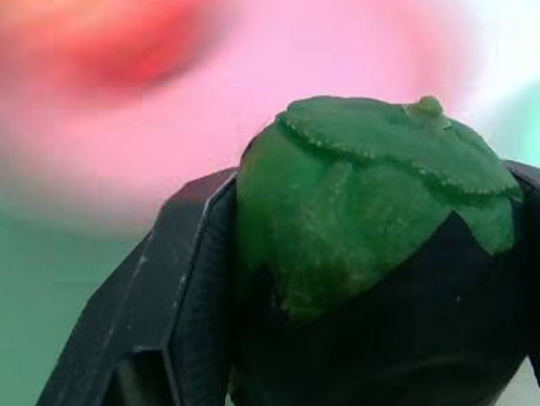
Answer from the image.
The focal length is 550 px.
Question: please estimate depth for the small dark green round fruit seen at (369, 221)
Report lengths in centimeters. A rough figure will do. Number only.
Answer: 7

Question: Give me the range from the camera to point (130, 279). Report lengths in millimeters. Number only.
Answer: 70

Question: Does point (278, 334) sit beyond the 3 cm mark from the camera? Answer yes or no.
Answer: Yes

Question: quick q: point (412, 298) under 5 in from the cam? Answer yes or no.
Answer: Yes

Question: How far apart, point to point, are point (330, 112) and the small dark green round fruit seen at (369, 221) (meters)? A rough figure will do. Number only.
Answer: 0.02

